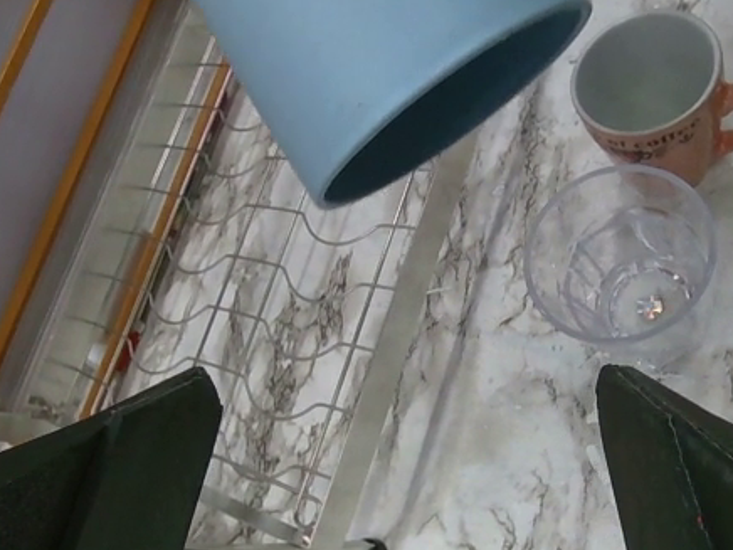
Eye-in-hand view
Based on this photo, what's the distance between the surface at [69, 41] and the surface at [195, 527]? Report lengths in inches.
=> roughly 18.9 in
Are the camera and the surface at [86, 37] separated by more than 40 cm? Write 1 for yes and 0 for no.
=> 1
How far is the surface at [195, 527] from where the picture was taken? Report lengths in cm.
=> 47.3 cm or so.
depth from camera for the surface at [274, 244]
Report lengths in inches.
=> Roughly 20.6 in from the viewpoint.
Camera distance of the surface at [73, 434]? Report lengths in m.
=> Roughly 0.104 m.
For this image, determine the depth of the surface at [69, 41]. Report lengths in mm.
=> I'd estimate 675 mm.
